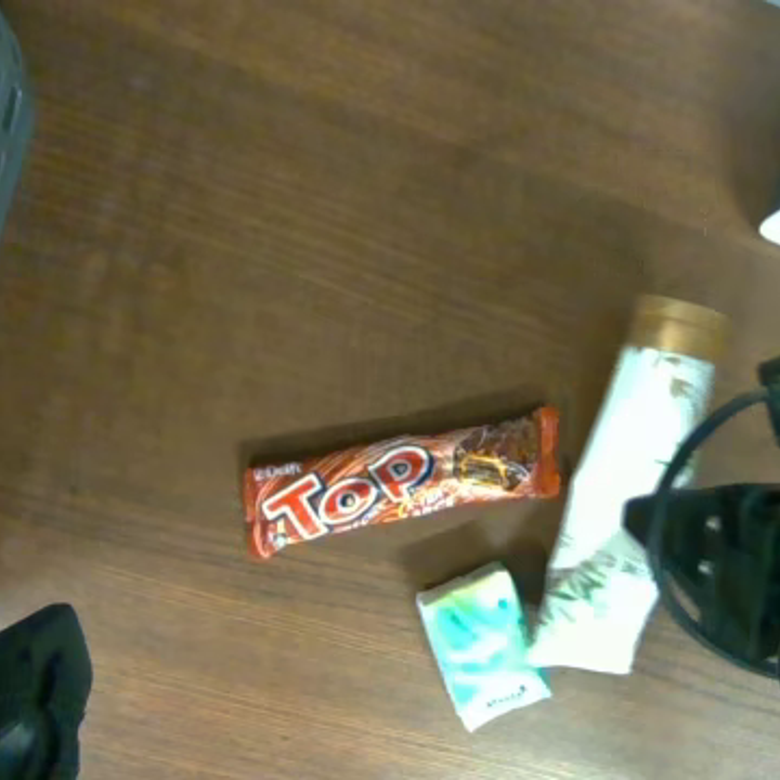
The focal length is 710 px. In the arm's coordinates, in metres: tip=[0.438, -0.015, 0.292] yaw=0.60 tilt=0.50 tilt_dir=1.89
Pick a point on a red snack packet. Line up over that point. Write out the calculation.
Red snack packet: at (391, 479)
Where the gripper would land: (356, 466)
Gap right in the picture ≈ 0.018 m
Gap up in the picture ≈ -0.007 m
Picture right, in the arm's axes = (cos(yaw), sin(yaw)) = (cos(0.60), sin(0.60)) = (0.825, 0.565)
Picture up, in the arm's axes = (-sin(yaw), cos(yaw)) = (-0.565, 0.825)
Move = gap right × picture right + gap up × picture up = 0.018 × (0.825, 0.565) + (-0.007) × (-0.565, 0.825) = (0.019, 0.004) m
Goal = tip + move = (0.438, -0.015) + (0.019, 0.004) = (0.457, -0.011) m
Length of the move = √(0.019² + 0.004²) = 0.019 m
Lined up to begin with (within 0.02 m)? 0.019 < 0.02, so yes
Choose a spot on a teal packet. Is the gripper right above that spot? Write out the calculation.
Teal packet: at (469, 607)
Where the gripper would land: (356, 466)
Gap right in the picture ≈ 0.062 m
Gap up in the picture ≈ -0.078 m
Picture right, in the arm's axes = (cos(yaw), sin(yaw)) = (cos(0.60), sin(0.60)) = (0.825, 0.565)
Picture up, in the arm's axes = (-sin(yaw), cos(yaw)) = (-0.565, 0.825)
Move = gap right × picture right + gap up × picture up = 0.062 × (0.825, 0.565) + (-0.078) × (-0.565, 0.825) = (0.095, -0.029) m
Goal = tip + move = (0.438, -0.015) + (0.095, -0.029) = (0.533, -0.044) m
Length of the move = √(0.095² + (-0.029)²) = 0.099 m
Lined up (within 0.02 m)? 0.099 ≥ 0.02, so no
